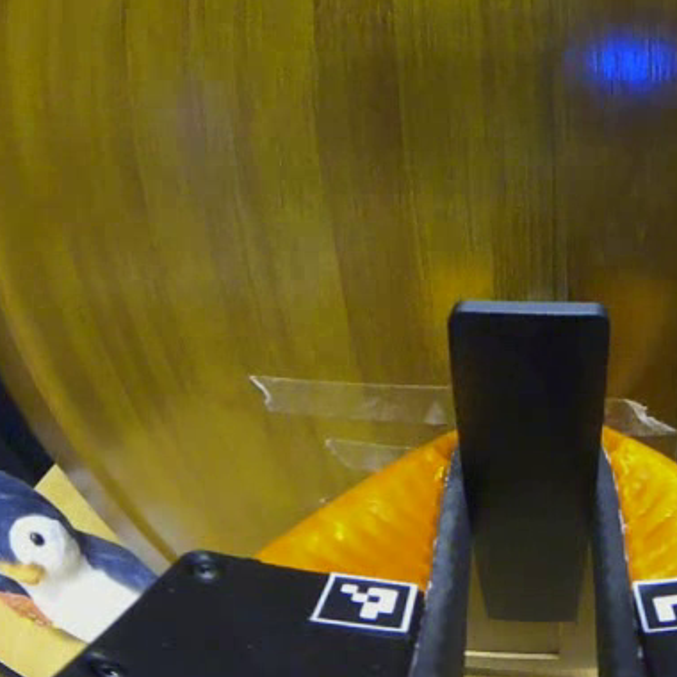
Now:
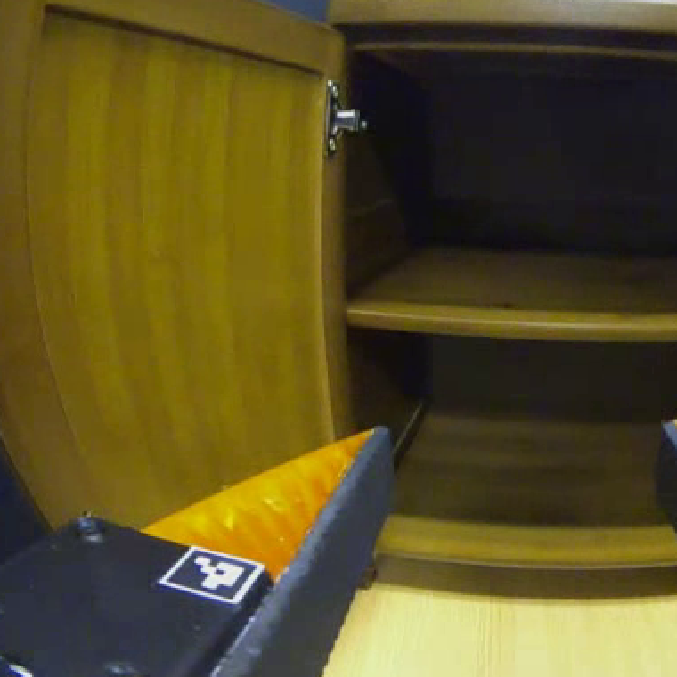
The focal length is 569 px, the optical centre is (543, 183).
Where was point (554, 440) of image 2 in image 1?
hidden
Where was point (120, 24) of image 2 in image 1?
moved
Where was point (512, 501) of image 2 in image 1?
hidden
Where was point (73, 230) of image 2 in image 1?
moved
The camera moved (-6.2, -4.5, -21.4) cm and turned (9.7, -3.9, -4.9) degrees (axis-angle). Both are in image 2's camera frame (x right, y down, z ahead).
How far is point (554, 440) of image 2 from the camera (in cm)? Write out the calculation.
Match in image 1: hidden, so can't triangulate
Depth ≈ 66.6 cm
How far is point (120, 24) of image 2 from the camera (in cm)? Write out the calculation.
Match in image 1: it moved, so can't triangulate
Depth ≈ 16.8 cm
